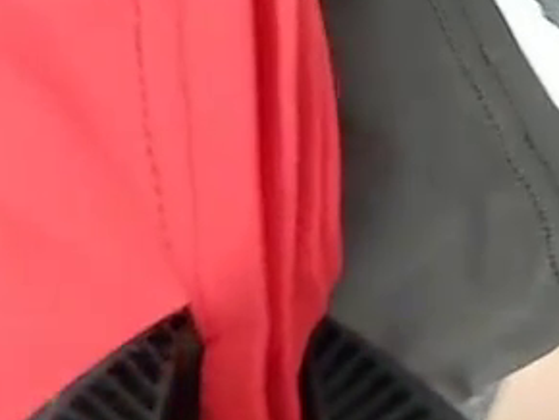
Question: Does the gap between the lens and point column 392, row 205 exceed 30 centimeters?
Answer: no

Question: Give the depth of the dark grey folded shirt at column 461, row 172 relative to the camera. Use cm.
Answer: 23.4 centimeters

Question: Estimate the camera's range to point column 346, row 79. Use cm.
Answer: 23.2 centimeters

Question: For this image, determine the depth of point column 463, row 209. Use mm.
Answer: 236 millimeters

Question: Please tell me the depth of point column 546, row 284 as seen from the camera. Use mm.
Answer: 240 millimeters

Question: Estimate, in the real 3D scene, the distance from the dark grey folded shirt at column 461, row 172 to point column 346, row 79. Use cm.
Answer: 4.0 centimeters

